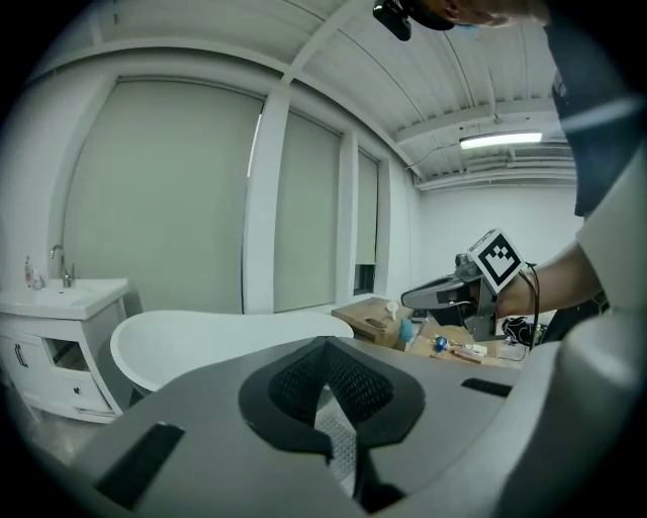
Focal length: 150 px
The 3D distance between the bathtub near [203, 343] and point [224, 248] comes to 0.679 m.
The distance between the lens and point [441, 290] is 0.191 m.
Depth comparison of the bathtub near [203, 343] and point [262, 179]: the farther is point [262, 179].
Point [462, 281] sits 0.179 m from the camera.
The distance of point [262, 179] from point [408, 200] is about 2.619 m.
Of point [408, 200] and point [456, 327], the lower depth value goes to point [456, 327].
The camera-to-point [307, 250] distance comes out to 1.516 m.
